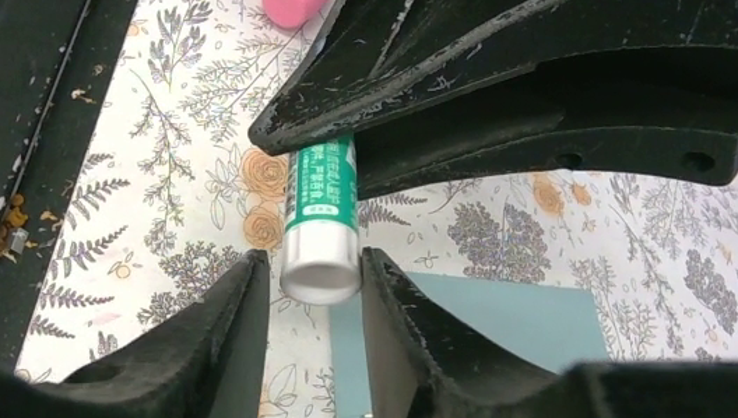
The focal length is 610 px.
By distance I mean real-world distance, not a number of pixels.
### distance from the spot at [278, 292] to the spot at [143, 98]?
Looks like 15.3 cm.

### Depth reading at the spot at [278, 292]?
The spot at [278, 292] sits about 36.4 cm away.

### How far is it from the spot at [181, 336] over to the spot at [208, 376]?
Roughly 1.6 cm in a straight line.

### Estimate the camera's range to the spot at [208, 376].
Maybe 7.5 cm.

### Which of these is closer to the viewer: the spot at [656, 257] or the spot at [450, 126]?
The spot at [450, 126].

